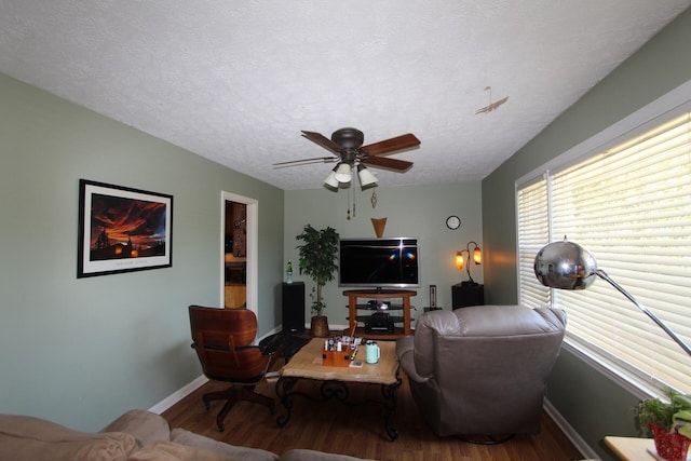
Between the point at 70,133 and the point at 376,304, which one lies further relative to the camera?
the point at 376,304

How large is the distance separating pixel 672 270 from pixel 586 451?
1.46m

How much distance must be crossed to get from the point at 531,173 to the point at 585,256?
2017 millimetres

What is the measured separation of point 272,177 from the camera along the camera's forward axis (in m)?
4.42

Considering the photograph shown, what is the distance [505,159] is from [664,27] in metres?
2.24

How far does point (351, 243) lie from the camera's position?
504cm

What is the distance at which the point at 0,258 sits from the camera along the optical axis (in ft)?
5.55

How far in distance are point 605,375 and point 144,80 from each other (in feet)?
11.0

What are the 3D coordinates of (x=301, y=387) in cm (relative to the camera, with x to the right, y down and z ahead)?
(-46, 166, 316)

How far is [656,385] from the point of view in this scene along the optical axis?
1519 mm

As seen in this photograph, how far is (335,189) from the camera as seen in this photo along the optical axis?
4.89 metres

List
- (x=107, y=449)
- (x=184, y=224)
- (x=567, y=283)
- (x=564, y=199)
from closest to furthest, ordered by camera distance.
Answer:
(x=107, y=449)
(x=567, y=283)
(x=564, y=199)
(x=184, y=224)

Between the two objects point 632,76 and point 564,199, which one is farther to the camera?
point 564,199

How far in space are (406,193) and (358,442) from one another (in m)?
3.71

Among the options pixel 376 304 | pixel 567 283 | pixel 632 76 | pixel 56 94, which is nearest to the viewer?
pixel 567 283

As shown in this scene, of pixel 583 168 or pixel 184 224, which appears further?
pixel 184 224

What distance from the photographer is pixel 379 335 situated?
4574 millimetres

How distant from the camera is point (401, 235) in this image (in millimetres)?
5086

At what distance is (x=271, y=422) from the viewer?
2.55 meters

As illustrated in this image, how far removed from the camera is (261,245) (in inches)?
182

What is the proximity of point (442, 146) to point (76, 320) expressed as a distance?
3.36 metres

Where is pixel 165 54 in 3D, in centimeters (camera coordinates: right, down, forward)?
(-92, -90, 153)

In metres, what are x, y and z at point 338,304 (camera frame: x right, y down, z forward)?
(-0.12, 1.31, 5.25)
